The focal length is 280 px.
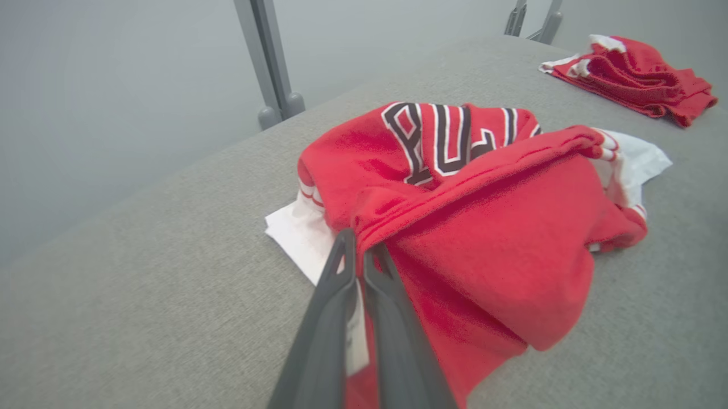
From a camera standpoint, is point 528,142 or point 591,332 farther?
point 591,332

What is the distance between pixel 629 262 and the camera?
0.679 feet

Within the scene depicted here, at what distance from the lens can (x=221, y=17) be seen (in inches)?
17.33

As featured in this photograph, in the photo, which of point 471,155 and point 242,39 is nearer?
point 471,155

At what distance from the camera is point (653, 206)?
24.2 cm

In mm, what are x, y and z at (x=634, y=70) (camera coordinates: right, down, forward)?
(361, -200, 350)

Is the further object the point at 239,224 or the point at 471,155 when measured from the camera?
the point at 239,224

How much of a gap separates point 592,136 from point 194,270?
266mm

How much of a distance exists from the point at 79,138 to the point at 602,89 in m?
0.744

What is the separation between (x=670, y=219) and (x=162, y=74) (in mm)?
666

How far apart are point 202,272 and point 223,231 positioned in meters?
0.037

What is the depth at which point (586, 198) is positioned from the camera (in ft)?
0.448

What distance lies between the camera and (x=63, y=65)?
0.340 meters

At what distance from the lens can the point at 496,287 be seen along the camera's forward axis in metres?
0.114

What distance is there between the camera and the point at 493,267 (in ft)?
0.380

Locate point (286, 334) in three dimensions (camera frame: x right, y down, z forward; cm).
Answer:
(-4.7, 7.1, 16.9)

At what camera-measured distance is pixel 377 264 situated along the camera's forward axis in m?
0.094
